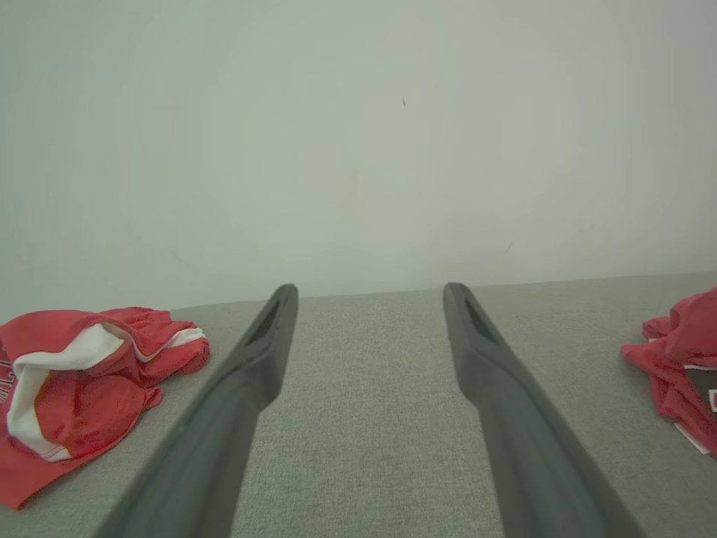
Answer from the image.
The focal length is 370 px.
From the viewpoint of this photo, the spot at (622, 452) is 9 inches away.
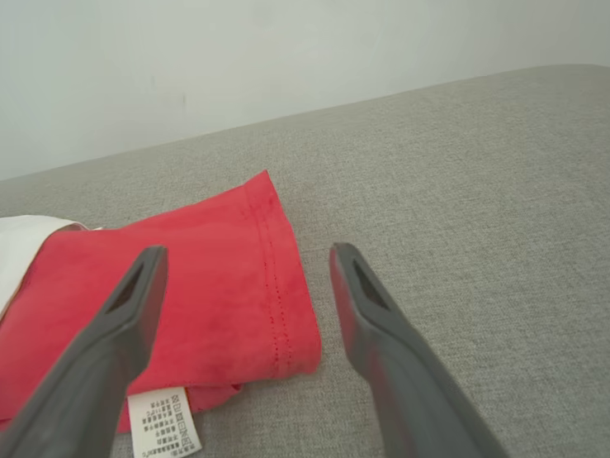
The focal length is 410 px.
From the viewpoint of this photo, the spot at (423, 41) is 22 inches away.
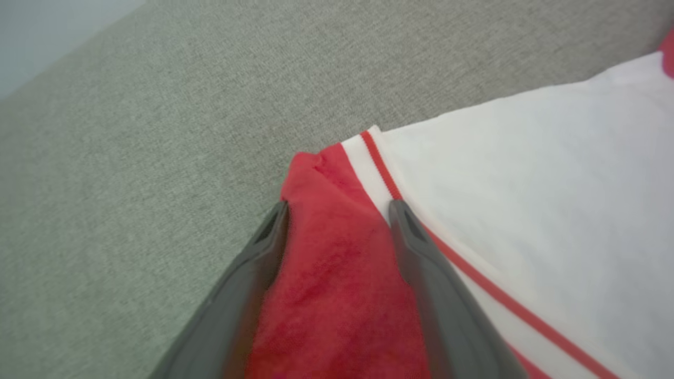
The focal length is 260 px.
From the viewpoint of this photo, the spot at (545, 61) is 4 inches away.
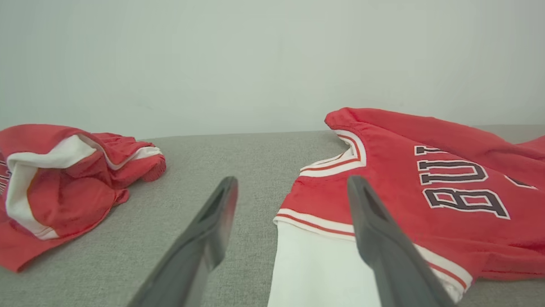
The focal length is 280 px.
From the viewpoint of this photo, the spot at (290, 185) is 12 inches away.
